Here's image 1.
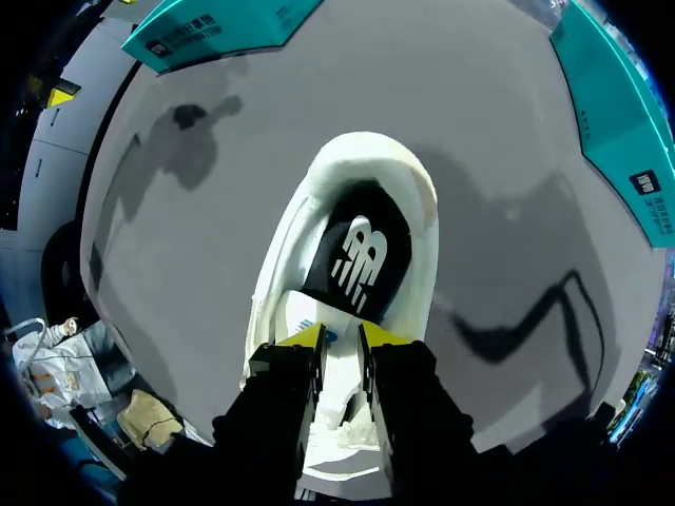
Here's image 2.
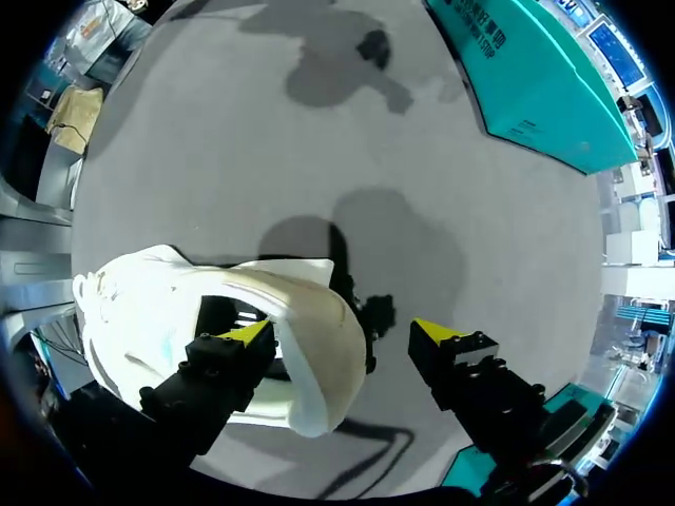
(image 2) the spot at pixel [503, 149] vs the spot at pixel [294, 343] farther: The spot at pixel [503, 149]
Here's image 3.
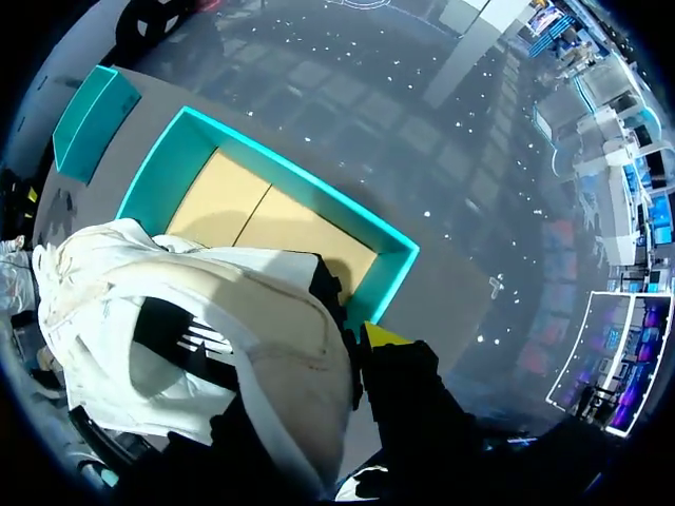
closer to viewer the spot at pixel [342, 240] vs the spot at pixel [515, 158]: The spot at pixel [342, 240]
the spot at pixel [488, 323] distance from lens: 0.40 m
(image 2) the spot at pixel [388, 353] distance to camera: 0.17 m
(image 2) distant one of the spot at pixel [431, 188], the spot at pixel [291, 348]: The spot at pixel [431, 188]
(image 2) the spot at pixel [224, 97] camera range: 0.18 m
